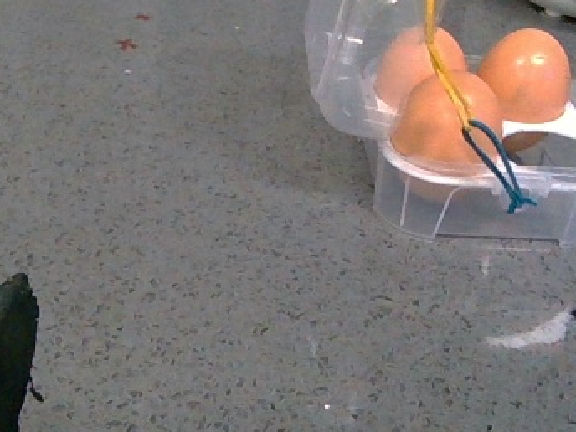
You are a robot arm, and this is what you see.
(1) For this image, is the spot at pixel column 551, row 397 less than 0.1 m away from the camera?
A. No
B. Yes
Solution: A
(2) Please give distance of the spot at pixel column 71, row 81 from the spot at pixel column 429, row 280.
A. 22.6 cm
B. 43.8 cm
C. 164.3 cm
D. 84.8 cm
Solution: A
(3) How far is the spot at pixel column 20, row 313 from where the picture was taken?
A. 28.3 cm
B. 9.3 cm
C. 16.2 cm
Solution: B
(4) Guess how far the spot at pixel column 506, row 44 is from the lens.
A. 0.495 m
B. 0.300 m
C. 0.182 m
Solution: B
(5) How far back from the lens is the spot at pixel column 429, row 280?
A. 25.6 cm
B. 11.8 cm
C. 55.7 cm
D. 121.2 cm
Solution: A
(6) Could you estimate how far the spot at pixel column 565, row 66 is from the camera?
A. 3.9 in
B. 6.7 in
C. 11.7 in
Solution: C
